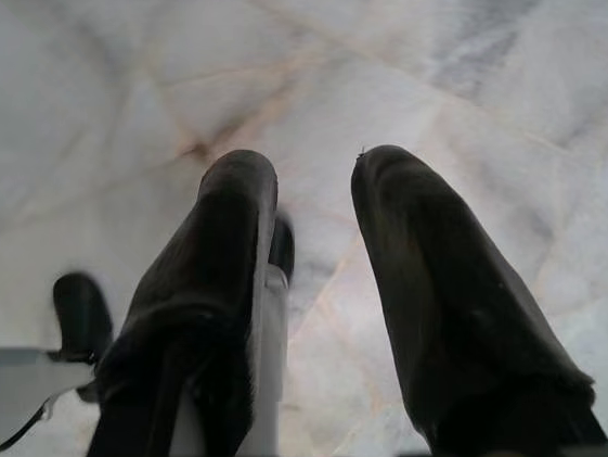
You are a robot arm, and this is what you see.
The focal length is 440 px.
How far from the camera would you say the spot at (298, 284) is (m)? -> About 0.634 m.
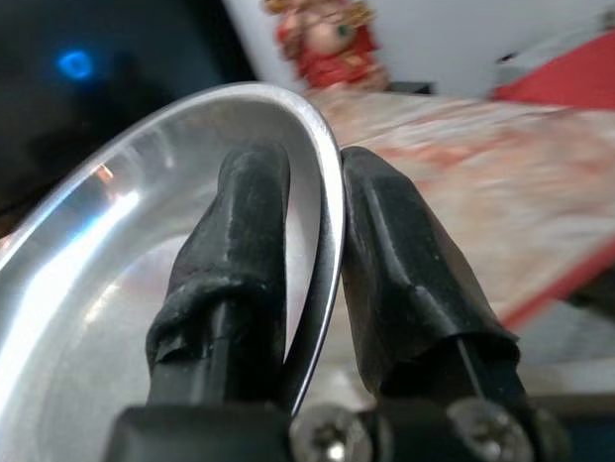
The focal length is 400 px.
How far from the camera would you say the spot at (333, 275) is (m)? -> About 0.071 m.
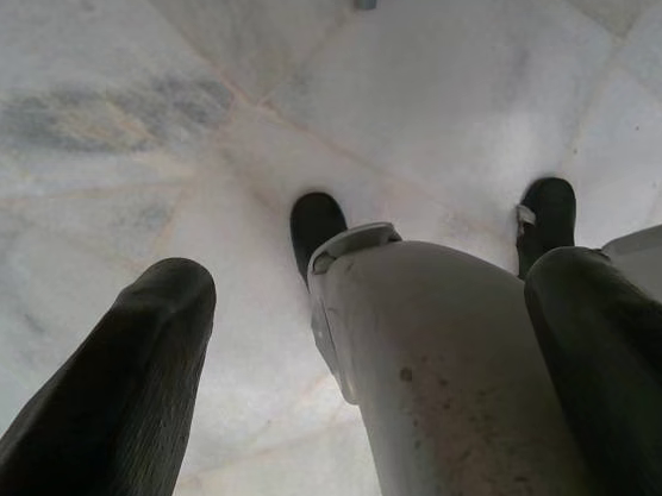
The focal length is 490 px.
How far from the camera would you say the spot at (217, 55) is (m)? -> About 0.516 m.
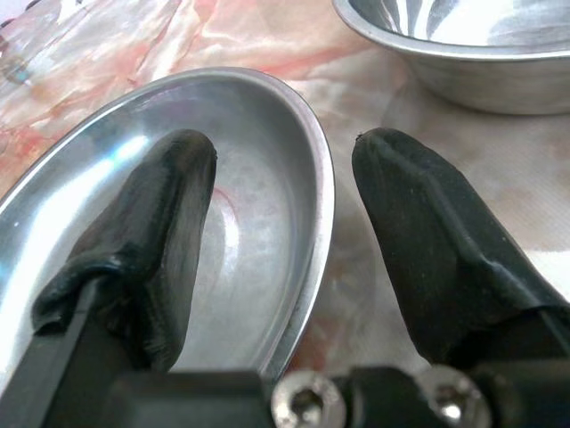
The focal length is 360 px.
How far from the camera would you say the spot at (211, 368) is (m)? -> About 0.118 m.
